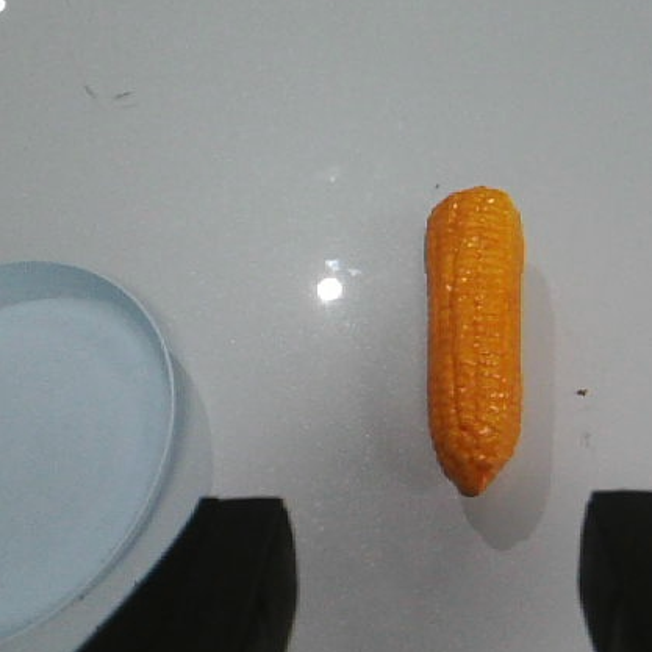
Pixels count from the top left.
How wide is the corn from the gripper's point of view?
The width of the corn is 37 millimeters.
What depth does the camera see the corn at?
The corn sits 327 millimeters from the camera.
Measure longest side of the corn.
The true length of the corn, not its pixel size, is 133 millimeters.
